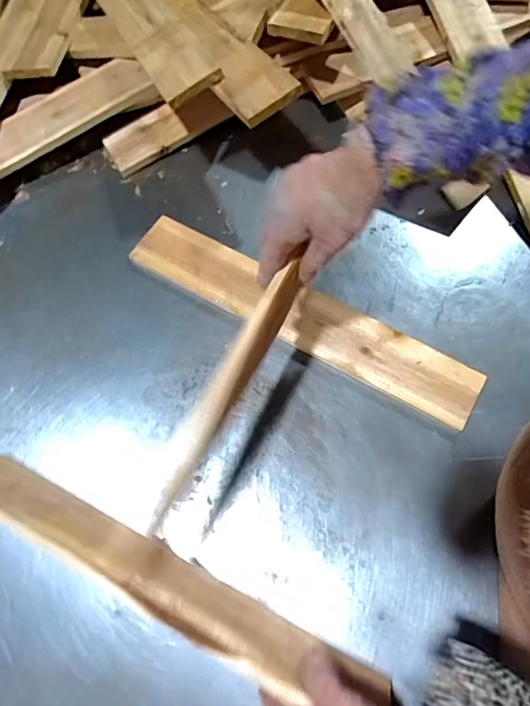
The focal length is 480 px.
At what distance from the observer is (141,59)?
0.623 metres

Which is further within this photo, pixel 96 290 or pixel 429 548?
pixel 96 290

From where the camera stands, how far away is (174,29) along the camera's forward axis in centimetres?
61.9

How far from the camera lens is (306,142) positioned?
744 millimetres

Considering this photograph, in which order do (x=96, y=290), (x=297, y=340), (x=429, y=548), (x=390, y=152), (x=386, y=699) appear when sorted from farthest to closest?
(x=96, y=290)
(x=297, y=340)
(x=429, y=548)
(x=386, y=699)
(x=390, y=152)

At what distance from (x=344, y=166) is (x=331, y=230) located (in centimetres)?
5.3

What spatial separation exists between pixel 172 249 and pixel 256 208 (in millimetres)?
143

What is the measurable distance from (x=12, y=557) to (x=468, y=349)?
57.8cm

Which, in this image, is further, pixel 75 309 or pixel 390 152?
pixel 75 309

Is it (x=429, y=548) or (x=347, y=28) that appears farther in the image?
(x=347, y=28)

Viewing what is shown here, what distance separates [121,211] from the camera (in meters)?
0.702

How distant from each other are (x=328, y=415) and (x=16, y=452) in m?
0.369

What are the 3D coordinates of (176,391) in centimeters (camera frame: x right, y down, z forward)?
(-11.0, 4.8, 60.3)

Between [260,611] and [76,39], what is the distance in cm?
83.0

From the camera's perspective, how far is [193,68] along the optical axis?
1.915 feet

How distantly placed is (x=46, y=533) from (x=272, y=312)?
1.019 feet

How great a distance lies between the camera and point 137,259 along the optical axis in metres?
0.659

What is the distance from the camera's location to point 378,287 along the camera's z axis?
25.29 inches

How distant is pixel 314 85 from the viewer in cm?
68.4

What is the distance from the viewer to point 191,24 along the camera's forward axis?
62.9cm

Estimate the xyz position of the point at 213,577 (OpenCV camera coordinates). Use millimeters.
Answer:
(-54, 238, 520)

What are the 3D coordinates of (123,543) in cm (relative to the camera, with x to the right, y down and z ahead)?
(-14.7, 19.8, 51.3)

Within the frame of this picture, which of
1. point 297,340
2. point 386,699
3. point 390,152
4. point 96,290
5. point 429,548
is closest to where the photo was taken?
point 390,152
